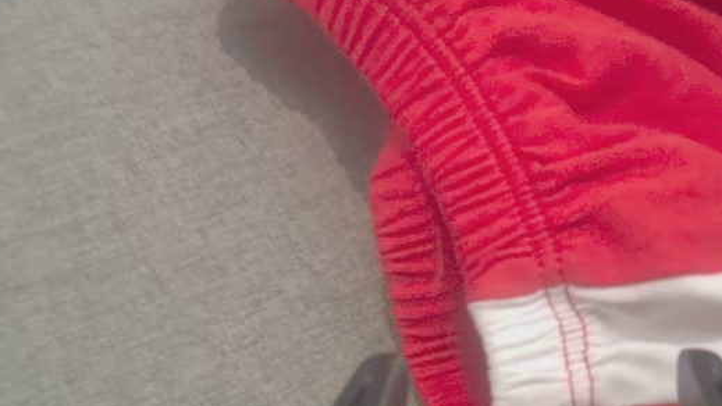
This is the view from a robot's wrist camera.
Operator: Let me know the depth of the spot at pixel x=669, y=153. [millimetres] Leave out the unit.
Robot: 122
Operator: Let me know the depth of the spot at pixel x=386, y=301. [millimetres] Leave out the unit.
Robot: 156
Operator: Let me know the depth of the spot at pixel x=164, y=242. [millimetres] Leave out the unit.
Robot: 167
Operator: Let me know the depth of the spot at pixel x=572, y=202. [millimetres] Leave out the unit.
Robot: 118
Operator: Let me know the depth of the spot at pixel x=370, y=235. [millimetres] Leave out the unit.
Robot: 168
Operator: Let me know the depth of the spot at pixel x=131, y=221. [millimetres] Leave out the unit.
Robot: 171
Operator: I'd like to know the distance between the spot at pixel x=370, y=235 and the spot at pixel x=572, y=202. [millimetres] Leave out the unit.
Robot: 61
